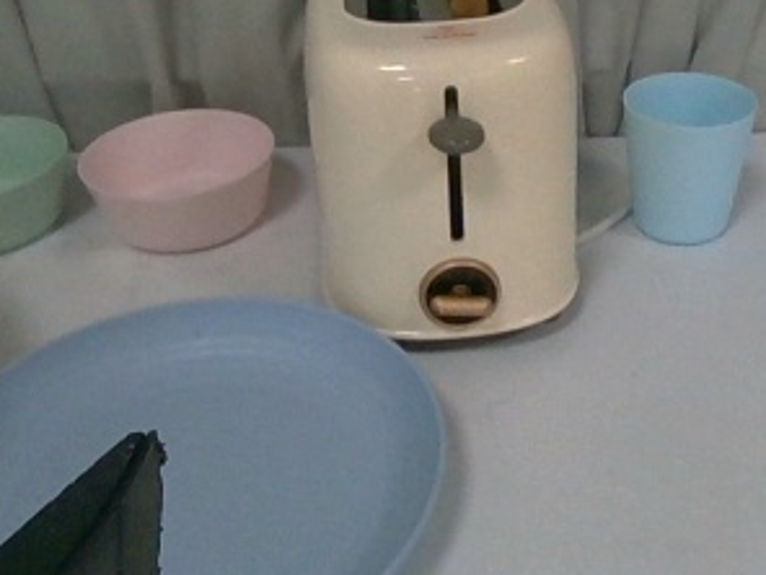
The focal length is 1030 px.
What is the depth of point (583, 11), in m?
0.66
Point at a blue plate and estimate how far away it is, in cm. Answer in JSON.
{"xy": [298, 426], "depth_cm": 48.2}
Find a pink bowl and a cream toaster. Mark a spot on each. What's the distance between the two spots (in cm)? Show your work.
Pink bowl: pixel (208, 205), depth ≈ 60.3 cm
Cream toaster: pixel (443, 117), depth ≈ 46.2 cm
Offset in the image plane ≈ 14.5 cm
Depth offset = 60.3 - 46.2 = 14.1 cm
Total distance = sqrt(offset in the image plane^2 + depth offset^2) = sqrt(14.5^2 + 14.1^2) = 20.2 cm
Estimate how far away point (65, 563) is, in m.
0.08
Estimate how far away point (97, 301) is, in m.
0.58
